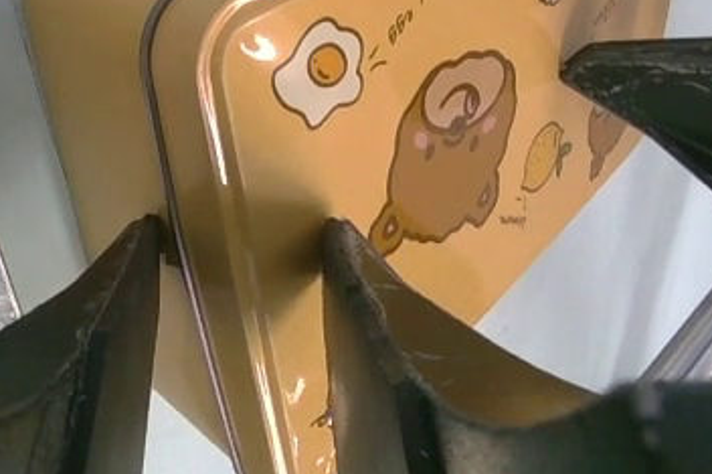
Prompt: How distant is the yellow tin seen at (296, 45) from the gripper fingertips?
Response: 0.042 m

